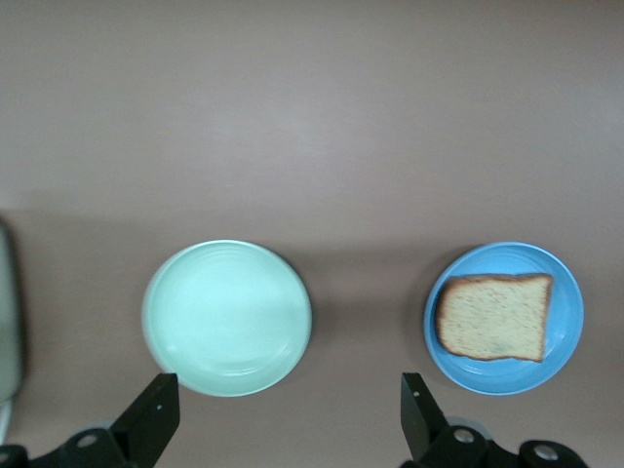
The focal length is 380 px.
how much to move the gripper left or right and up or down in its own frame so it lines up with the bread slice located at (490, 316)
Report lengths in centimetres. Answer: 22.6 cm to the right, 6.0 cm down.
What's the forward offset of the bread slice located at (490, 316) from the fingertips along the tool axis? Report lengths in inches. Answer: 11.6 in.
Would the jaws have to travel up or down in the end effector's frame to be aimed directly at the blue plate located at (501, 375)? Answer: Down.
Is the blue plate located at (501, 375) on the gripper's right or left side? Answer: Right.
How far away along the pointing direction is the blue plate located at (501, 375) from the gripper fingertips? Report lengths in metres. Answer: 0.312 m.
